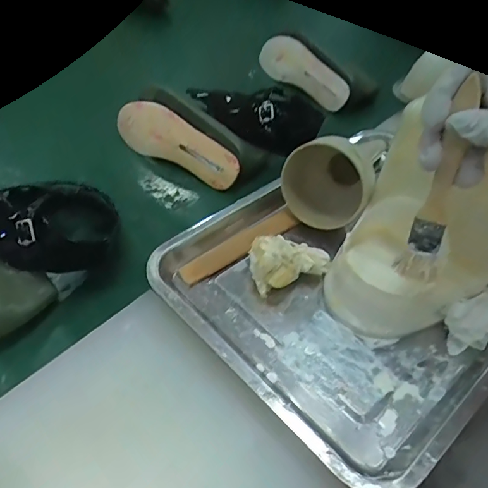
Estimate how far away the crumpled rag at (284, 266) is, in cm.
45.0
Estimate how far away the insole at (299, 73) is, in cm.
80.4
